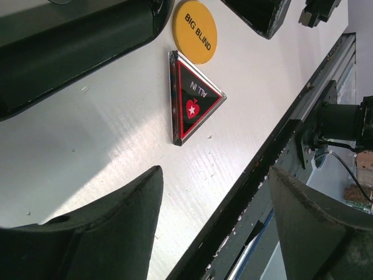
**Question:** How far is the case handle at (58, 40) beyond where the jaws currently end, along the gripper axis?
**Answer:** 0.024 m

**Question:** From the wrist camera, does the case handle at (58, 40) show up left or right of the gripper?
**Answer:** Left

